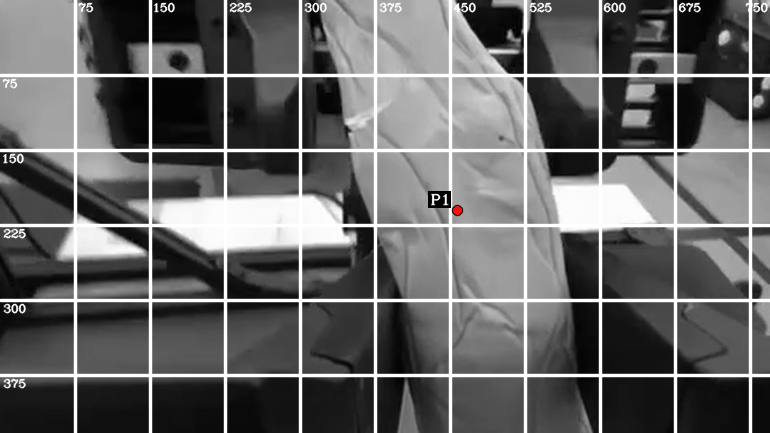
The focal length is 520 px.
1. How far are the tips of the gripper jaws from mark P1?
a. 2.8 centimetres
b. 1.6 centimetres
a
